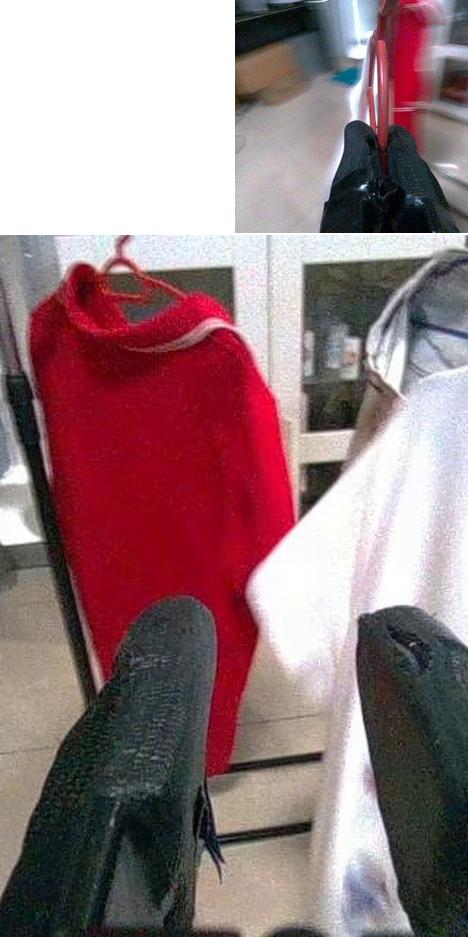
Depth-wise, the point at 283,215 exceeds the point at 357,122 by 76.3 centimetres.
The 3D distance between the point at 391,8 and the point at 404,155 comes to 6.6 centimetres.
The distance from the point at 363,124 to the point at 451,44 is 106.0 centimetres.
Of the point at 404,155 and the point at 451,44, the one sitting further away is the point at 451,44.
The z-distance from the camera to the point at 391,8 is 8.7 centimetres.
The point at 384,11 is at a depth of 9.0 centimetres.
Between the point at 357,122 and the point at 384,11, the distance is 5.4 centimetres.
